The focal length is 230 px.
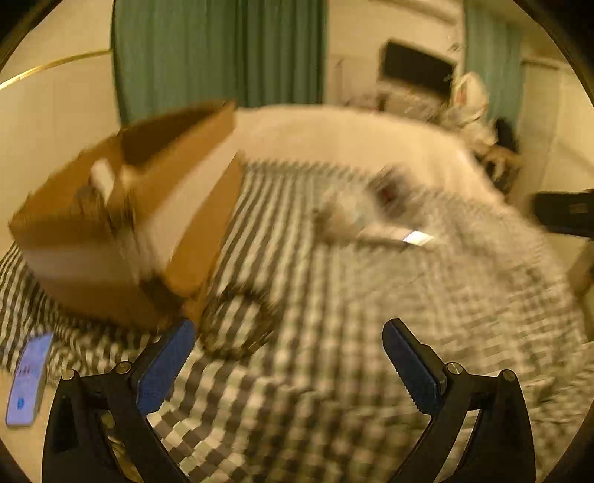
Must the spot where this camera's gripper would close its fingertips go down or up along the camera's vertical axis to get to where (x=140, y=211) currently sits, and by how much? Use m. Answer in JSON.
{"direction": "up", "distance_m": 0.055}

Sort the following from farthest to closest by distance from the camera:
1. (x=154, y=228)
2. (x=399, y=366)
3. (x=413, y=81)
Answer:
(x=413, y=81), (x=154, y=228), (x=399, y=366)

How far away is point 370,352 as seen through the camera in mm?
173

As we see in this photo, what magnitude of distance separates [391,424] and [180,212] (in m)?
0.21

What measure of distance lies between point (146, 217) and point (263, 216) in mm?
215

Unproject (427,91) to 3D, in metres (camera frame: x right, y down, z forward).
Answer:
(1.327, -1.543, 1.460)

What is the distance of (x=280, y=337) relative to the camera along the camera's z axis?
0.18 meters

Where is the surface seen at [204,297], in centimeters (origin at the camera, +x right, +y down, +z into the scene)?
(-7.5, 3.9, 19.1)

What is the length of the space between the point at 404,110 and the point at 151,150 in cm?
193.5

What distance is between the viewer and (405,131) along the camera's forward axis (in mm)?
505

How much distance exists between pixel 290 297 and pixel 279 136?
0.38 m

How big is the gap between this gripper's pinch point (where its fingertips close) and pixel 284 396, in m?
0.07

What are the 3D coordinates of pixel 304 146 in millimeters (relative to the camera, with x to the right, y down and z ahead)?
(32, -217, 428)

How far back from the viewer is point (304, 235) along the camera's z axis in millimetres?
283

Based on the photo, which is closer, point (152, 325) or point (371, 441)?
point (371, 441)

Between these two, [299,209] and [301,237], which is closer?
[301,237]

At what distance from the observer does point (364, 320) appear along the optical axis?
19.7 centimetres

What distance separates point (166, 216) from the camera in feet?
0.39

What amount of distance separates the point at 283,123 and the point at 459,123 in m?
2.10

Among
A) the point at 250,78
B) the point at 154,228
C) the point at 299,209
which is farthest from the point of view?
the point at 250,78

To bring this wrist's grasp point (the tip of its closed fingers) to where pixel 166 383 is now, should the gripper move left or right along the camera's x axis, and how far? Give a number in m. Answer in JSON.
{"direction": "left", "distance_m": 0.049}

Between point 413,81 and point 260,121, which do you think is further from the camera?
point 413,81

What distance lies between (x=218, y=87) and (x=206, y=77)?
0.718 feet

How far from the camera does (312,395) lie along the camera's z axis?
0.480 feet

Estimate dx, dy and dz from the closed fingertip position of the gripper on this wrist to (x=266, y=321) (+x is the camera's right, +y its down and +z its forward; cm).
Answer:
(-1.9, 2.3, 6.1)

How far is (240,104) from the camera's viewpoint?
1974mm

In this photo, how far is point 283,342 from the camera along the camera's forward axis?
0.586 feet
